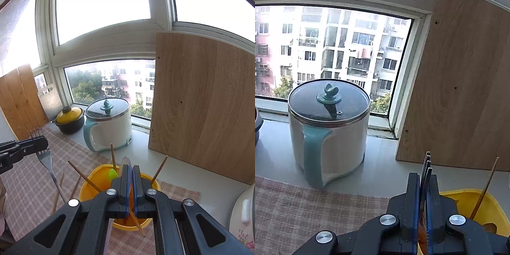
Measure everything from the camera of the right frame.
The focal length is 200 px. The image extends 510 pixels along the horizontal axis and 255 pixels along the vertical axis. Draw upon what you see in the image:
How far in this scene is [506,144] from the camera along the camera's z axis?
475 millimetres

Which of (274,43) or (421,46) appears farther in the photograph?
(274,43)

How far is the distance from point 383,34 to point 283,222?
462 mm

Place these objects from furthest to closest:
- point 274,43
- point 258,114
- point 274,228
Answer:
point 274,43 > point 258,114 > point 274,228

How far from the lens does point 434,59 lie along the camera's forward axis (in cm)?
38.4

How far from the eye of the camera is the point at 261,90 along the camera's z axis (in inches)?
21.82

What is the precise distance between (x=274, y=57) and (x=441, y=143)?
0.511 meters

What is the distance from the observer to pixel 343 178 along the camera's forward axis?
16.76 inches

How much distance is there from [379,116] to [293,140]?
28.0cm

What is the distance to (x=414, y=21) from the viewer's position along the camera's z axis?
42.5 centimetres

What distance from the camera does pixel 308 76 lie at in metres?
0.535

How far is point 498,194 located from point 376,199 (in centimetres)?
31.4

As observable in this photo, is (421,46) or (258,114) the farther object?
(258,114)

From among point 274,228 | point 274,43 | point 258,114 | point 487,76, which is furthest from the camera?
point 274,43

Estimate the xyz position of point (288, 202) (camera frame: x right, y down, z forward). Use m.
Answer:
(-0.189, 0.142, 0.348)

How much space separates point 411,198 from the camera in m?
0.092

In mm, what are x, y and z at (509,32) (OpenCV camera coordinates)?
(266, -211, 342)

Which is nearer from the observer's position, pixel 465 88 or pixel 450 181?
pixel 465 88

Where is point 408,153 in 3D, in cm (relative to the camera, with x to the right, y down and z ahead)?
(6.3, 6.4, 48.8)

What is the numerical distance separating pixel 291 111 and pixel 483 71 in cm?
39.1

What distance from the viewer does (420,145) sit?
18.76 inches

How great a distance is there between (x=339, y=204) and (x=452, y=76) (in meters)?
0.344

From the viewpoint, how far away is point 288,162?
1.406ft
